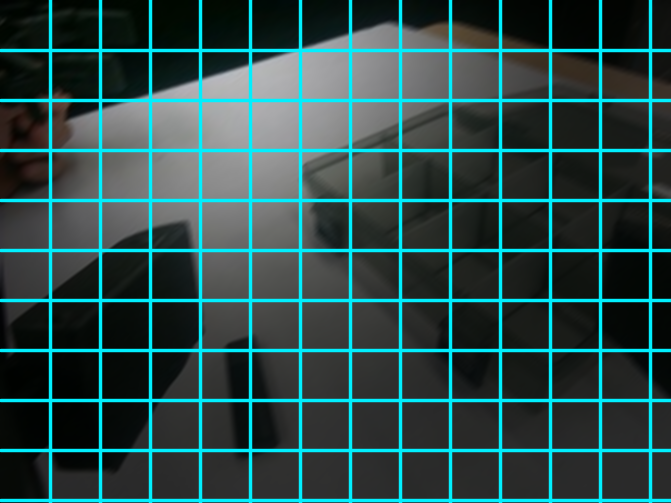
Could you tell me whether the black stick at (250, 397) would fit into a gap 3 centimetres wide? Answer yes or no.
Yes
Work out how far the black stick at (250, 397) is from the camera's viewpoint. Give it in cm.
20.9
